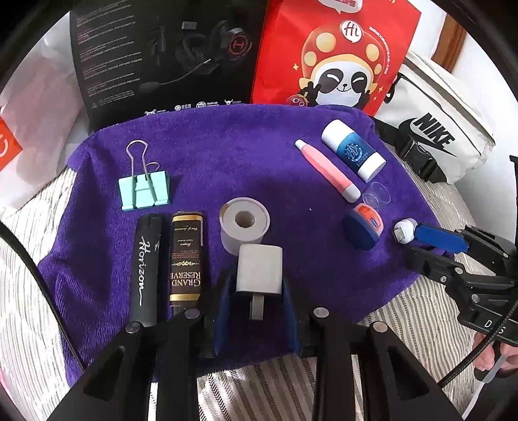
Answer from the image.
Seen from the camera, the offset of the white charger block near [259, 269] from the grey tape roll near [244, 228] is 1 cm right, 2 cm down and 1 cm back.
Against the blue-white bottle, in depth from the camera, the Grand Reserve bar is closer.
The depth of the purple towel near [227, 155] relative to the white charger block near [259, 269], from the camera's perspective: farther.
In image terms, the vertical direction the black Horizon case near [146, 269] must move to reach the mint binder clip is up.
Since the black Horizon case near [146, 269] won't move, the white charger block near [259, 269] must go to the left in the image to meet it.
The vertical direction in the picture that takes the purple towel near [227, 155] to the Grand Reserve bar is down.
